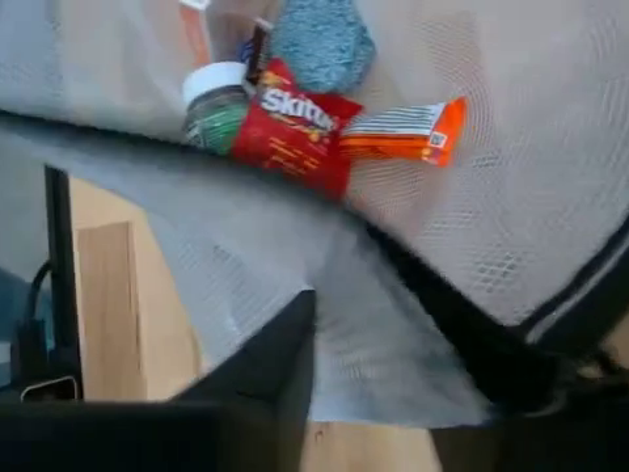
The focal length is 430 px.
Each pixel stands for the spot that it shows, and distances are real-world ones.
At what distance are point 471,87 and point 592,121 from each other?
80 mm

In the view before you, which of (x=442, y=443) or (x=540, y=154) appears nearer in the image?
(x=442, y=443)

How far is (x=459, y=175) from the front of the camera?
27.8cm

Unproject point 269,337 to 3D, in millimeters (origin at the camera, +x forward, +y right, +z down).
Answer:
(77, -8, 18)

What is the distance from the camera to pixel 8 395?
265 millimetres

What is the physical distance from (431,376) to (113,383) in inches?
11.54

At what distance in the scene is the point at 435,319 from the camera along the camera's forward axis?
8.5 cm

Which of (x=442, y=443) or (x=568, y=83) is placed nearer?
(x=442, y=443)

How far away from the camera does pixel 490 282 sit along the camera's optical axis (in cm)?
26.7

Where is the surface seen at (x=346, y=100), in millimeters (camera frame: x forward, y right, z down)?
(257, 20, -82)

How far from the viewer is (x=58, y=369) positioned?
302 mm

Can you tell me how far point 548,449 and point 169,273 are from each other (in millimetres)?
292

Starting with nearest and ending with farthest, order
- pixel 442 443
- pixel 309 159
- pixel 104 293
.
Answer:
pixel 442 443 < pixel 309 159 < pixel 104 293

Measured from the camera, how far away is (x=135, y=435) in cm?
3.5

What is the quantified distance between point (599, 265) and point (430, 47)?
0.18 metres

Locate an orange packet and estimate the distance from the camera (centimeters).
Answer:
(397, 130), 22.9 centimeters

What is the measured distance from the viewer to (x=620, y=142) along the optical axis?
26.2 centimetres

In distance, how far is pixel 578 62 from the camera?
0.887 feet
